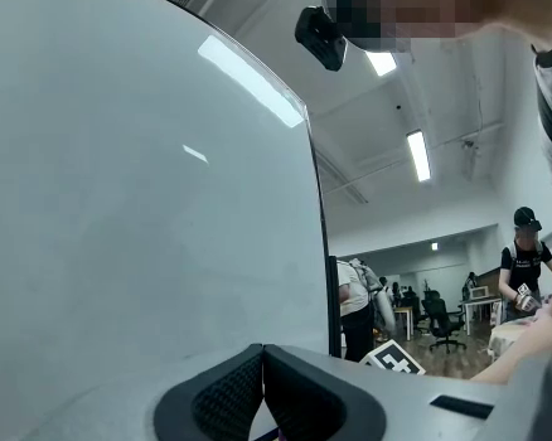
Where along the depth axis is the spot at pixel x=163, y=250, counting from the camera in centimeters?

18.0 cm

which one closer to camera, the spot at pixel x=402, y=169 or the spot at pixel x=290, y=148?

the spot at pixel x=290, y=148

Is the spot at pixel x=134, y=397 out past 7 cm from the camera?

yes

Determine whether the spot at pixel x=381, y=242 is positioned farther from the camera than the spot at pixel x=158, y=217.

yes

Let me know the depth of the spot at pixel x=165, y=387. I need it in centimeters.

12.7 cm

